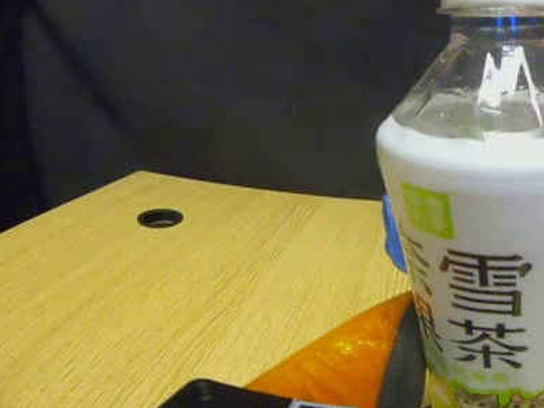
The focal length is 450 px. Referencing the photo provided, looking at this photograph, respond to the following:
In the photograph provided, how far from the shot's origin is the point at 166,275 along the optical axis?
0.40 m

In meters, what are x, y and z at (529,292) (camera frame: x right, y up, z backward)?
(0.051, -0.024, -0.081)

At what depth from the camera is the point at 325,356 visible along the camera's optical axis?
118mm

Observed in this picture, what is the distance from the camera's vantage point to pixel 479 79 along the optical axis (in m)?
0.07

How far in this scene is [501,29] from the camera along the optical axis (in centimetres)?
7.2

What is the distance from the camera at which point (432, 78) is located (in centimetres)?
8.4

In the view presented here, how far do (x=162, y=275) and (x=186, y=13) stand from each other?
35.0 centimetres

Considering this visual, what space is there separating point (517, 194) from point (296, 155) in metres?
0.48

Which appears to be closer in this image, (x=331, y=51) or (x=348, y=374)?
(x=348, y=374)

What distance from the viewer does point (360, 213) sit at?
1.638 feet

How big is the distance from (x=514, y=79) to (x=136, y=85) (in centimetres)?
60.5

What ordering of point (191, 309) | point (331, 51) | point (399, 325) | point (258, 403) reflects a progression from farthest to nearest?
1. point (331, 51)
2. point (191, 309)
3. point (399, 325)
4. point (258, 403)

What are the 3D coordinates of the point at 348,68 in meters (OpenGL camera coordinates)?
(0.078, 0.166, -0.457)

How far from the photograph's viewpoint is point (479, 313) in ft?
0.30

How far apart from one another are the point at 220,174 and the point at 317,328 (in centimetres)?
33.6

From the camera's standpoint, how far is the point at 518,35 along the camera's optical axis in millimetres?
71

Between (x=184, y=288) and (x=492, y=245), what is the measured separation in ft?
1.10

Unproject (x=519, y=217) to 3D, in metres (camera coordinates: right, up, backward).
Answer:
(0.044, -0.004, -0.071)

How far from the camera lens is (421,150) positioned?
78mm

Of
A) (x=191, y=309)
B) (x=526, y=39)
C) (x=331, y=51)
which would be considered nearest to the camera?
(x=526, y=39)

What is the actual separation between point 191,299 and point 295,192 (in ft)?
0.84

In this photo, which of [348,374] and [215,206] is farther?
[215,206]
